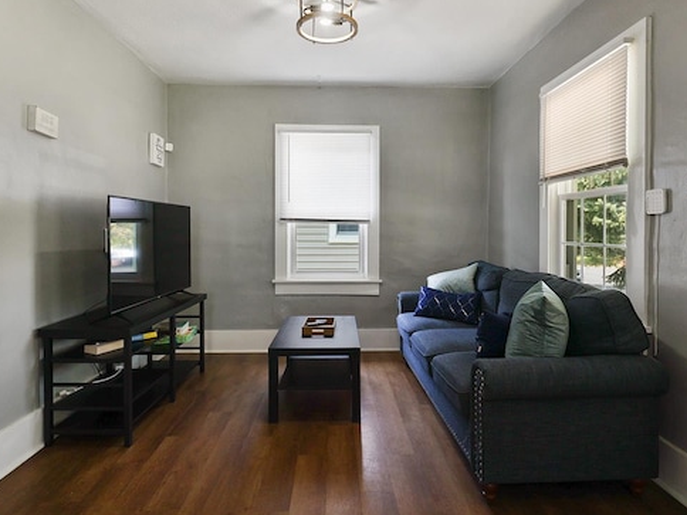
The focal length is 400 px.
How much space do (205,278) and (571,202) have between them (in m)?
3.40

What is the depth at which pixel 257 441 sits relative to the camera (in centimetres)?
238

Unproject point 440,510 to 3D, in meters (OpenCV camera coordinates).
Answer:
(0.44, 1.14, 1.79)

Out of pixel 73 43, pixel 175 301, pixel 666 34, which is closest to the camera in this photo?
pixel 666 34

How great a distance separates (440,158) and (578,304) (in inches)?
99.6

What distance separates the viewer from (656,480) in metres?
1.99

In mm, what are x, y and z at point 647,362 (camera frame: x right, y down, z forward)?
(1371, 472, 1785)

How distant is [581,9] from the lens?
2.54 m

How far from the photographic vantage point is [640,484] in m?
1.86

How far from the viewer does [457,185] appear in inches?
164

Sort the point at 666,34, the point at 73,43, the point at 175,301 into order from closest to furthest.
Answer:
the point at 666,34 → the point at 73,43 → the point at 175,301

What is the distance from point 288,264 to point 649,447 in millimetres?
3171

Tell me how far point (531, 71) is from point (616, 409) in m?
2.66

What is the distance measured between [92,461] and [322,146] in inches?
126

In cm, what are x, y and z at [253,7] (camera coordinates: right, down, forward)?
(-61, -169, 265)

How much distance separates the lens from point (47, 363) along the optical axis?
2289mm

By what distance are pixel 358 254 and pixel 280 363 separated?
1370 mm

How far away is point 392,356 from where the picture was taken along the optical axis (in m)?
4.00

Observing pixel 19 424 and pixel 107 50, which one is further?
pixel 107 50

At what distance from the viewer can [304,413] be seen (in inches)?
108

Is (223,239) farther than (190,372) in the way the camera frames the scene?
Yes

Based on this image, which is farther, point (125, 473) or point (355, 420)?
point (355, 420)

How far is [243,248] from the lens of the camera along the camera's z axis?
413 cm
